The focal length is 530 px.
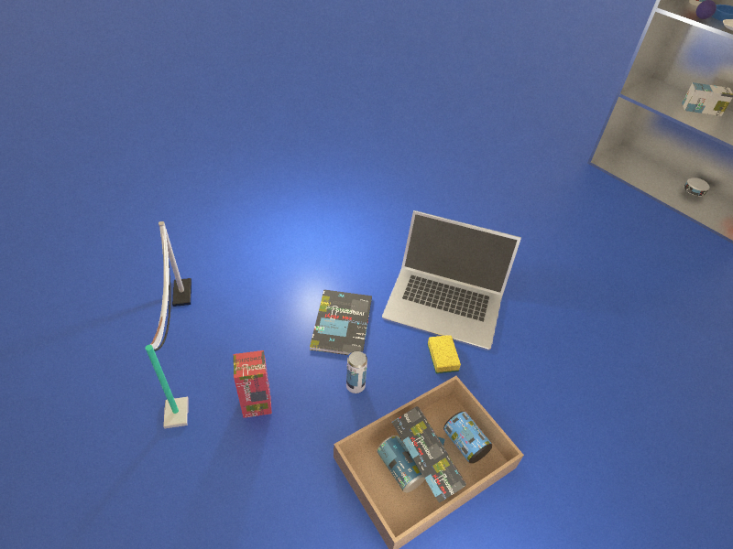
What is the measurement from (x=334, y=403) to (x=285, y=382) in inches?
5.95

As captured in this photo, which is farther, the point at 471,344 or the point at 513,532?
the point at 471,344

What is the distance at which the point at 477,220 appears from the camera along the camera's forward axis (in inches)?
78.32

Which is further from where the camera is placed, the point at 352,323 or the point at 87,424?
the point at 352,323

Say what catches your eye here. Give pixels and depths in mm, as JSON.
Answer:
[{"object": "can", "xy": [467, 436], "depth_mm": 1308}, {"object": "box", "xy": [429, 454], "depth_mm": 1217}, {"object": "book", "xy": [341, 323], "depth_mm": 1604}]

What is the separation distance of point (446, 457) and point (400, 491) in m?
0.162

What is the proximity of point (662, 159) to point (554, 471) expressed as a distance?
1583 mm

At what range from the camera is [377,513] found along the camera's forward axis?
117.0 centimetres

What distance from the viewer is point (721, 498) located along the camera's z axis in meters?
1.311

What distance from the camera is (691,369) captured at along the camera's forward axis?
5.163 ft

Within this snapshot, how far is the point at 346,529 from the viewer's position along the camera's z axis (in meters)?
1.215

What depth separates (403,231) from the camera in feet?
6.328

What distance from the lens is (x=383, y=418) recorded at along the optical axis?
1.329 metres

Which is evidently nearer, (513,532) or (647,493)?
(513,532)

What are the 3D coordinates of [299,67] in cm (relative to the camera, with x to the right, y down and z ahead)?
(-35.1, -108.2, 276.5)

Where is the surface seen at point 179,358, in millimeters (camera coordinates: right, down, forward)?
(-533, 238, 1507)

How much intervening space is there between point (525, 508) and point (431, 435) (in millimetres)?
299

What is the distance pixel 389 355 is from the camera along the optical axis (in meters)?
1.551
